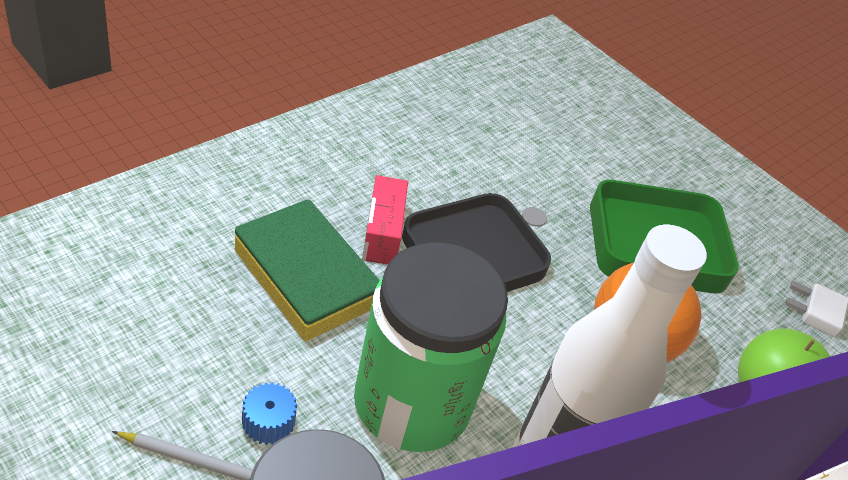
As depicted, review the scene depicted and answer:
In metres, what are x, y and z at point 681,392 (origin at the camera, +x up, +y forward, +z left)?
(-0.114, 0.664, -0.193)

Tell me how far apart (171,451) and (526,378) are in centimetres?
25.3

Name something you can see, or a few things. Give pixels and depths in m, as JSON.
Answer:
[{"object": "bottle", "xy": [618, 342], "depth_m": 0.462}, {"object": "tray", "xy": [484, 235], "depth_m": 0.737}]

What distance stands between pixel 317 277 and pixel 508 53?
1.303 ft

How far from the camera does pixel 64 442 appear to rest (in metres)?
0.555

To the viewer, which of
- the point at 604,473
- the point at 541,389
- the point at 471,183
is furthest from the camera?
the point at 471,183

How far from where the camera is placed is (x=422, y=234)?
72.5 centimetres

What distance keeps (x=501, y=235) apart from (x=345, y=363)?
0.613 feet

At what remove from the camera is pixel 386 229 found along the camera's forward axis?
2.231 ft

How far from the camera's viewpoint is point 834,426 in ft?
1.767

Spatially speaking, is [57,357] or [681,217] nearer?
[57,357]

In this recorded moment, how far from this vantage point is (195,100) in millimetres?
2158

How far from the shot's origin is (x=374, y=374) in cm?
55.1

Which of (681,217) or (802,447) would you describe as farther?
(681,217)

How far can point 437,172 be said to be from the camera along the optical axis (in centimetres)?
78.4

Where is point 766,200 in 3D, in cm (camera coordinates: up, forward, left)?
(3.7, 83.6, -32.3)

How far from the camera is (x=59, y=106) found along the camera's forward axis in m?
2.063

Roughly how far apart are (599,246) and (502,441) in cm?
20.9
